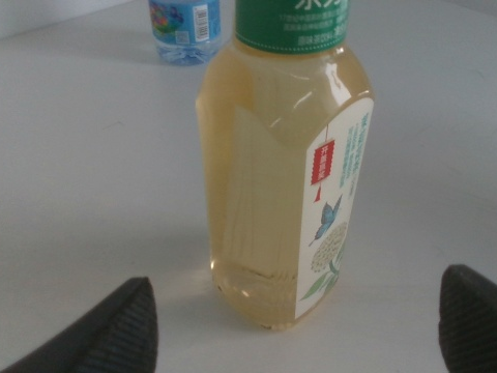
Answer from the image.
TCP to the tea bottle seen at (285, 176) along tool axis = 0.07 metres.
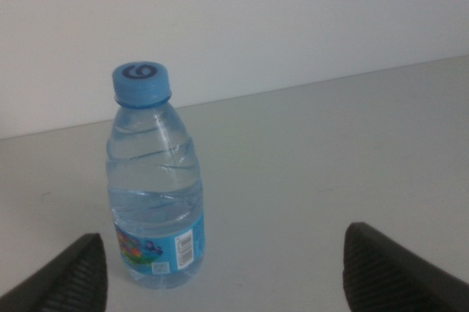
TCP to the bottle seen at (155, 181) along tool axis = 0.13 metres.
